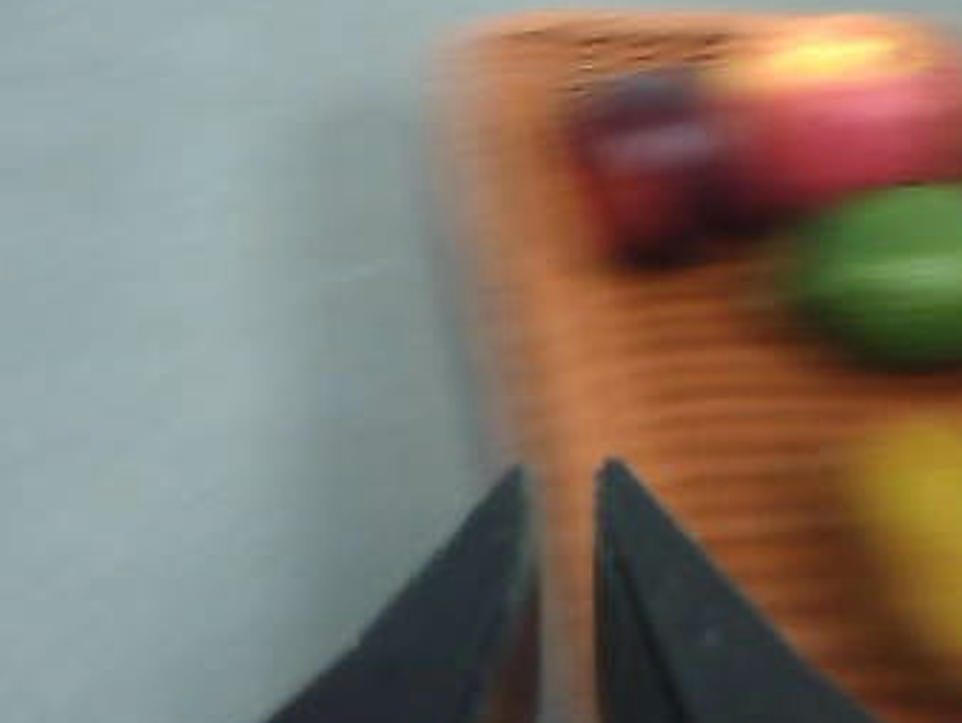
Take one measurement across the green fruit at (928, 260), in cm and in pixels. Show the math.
Physical size ≈ 5.3 cm
Opposite edges: (919, 185), (941, 363)
Apparent size = sqrt((941 - 919)^2 + (363 - 185)^2) = 179 px
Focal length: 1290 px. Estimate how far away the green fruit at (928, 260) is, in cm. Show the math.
Depth = focal length * physical size / apparent size = 1290 * 5.3 / 179 = 38.2 cm
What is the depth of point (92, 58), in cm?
50.5
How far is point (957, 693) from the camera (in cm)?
28.4
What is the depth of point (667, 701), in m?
0.083
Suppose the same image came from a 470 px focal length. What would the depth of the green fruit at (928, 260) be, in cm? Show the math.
Depth = focal length * physical size / apparent size = 470 * 5.3 / 179 = 13.9 cm
